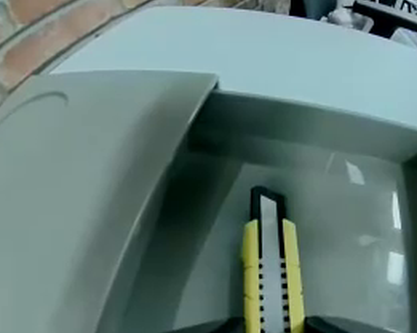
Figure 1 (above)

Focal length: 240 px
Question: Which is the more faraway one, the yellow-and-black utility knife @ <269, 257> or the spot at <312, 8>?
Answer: spot at <312, 8>

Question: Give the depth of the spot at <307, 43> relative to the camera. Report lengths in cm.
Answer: 27

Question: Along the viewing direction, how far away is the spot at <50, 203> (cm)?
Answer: 10

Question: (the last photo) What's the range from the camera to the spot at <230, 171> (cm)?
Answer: 15

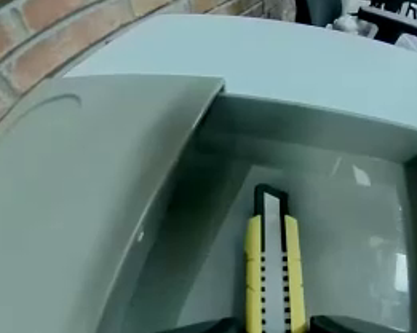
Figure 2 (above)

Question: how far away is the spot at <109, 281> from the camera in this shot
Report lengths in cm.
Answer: 8

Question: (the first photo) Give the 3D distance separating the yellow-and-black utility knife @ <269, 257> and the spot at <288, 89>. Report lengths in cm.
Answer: 16

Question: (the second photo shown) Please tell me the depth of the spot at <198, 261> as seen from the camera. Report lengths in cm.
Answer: 12

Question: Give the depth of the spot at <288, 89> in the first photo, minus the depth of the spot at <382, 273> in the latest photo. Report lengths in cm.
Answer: 11

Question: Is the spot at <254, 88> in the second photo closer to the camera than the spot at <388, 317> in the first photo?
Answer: no

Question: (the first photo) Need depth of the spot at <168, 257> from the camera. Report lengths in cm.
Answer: 12

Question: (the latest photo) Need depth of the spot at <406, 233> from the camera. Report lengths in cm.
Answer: 11

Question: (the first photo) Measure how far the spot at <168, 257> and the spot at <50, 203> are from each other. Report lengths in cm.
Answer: 6

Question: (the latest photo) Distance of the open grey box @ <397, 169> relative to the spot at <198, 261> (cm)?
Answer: 15

